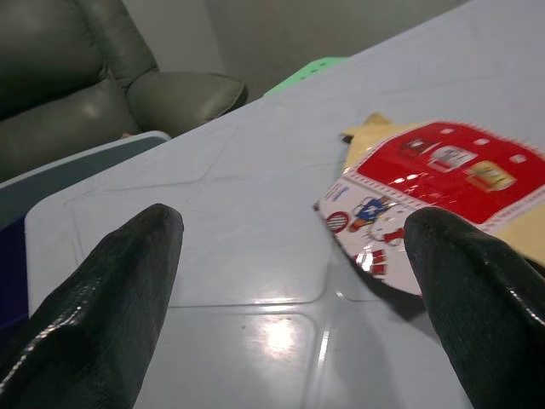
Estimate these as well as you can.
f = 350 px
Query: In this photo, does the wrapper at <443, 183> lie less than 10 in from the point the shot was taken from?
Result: yep
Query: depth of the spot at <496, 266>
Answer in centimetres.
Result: The camera is 6.7 cm from the spot at <496, 266>.
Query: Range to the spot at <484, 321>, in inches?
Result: I'd say 2.6 in.
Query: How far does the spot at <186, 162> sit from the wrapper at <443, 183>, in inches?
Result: My estimate is 8.0 in.
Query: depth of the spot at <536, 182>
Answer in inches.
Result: It's 6.6 in away.
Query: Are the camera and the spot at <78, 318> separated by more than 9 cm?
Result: nope
